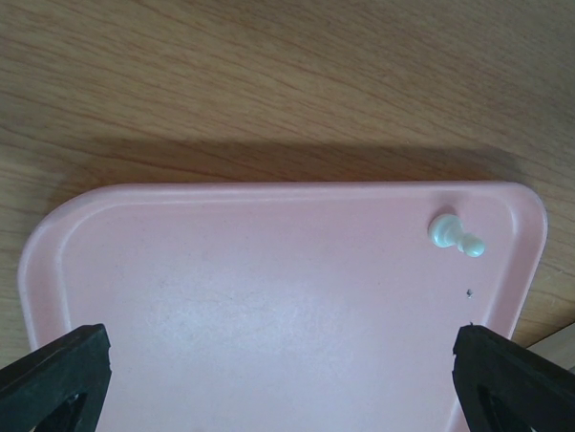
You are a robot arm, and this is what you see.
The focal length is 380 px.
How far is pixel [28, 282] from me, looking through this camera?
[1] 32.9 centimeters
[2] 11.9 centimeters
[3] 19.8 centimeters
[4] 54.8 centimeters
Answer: [2]
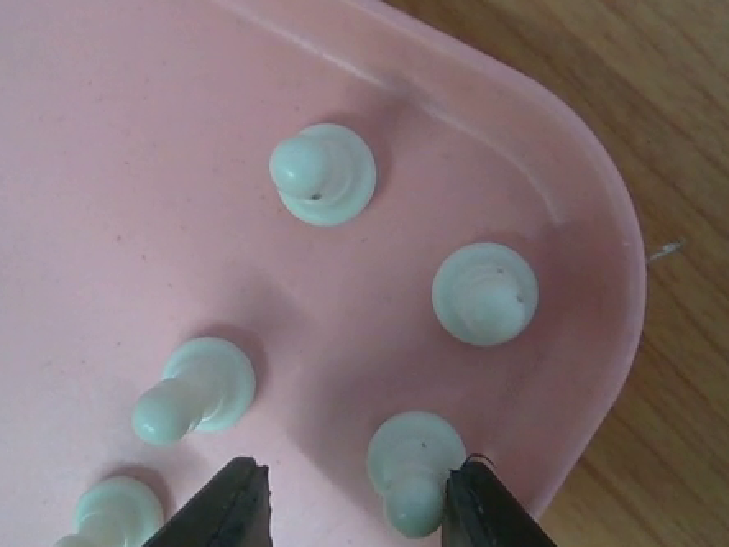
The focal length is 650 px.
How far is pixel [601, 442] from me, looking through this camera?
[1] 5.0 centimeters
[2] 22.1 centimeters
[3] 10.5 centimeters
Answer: [3]
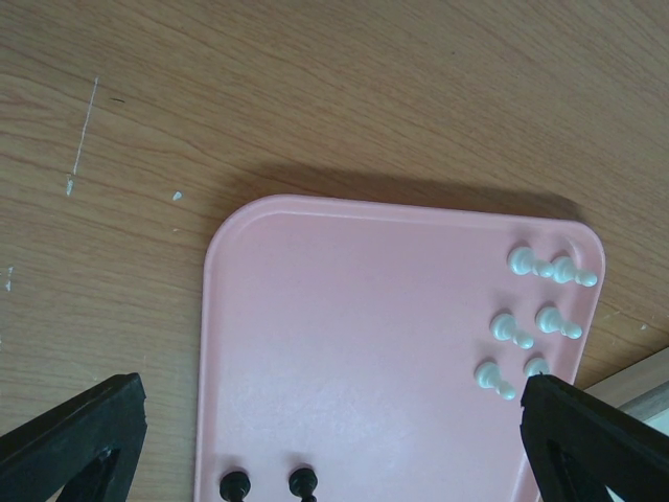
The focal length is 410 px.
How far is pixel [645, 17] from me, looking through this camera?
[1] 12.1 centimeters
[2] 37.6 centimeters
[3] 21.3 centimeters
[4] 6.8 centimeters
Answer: [3]
